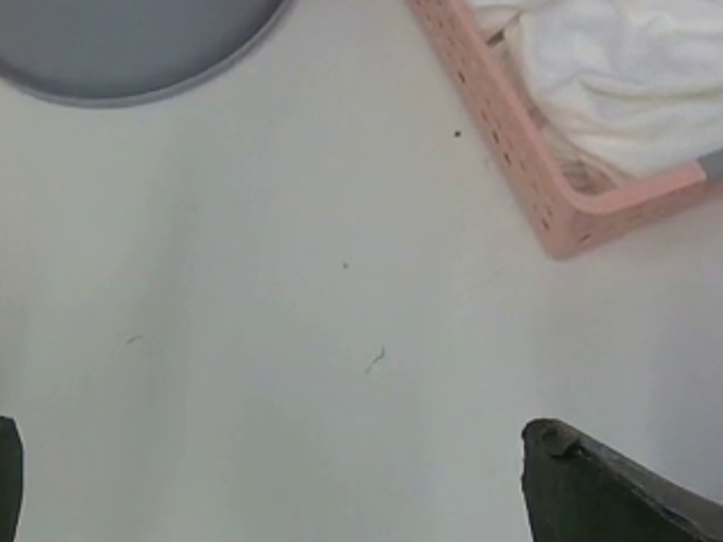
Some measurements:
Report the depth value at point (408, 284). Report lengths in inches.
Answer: 19.8 in
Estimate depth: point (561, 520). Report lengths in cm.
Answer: 13.1 cm
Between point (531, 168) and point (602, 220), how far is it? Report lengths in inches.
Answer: 1.7 in
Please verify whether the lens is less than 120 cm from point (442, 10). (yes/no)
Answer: Yes
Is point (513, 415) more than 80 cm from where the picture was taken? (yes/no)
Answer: No
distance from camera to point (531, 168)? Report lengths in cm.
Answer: 46.5 cm
